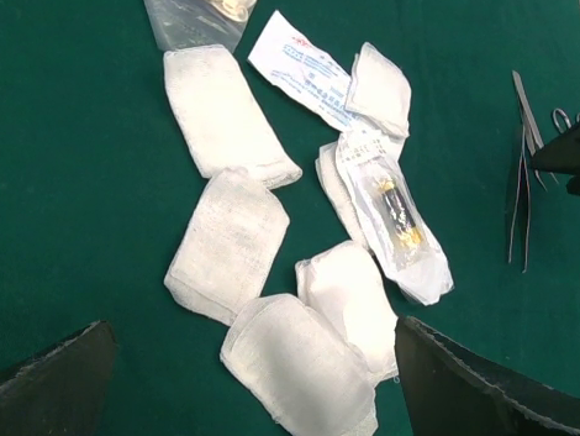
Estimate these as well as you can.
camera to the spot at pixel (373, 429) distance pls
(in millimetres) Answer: 221 millimetres from the camera.
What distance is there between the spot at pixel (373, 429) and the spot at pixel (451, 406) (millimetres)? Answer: My estimate is 134 millimetres.
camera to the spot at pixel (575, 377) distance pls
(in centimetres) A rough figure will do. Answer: 33 centimetres or so.
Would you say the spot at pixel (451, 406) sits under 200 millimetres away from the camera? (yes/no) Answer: Yes
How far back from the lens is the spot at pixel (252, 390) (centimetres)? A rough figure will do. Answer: Around 22 centimetres.
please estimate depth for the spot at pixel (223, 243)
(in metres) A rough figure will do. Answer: It's about 0.23 metres away.
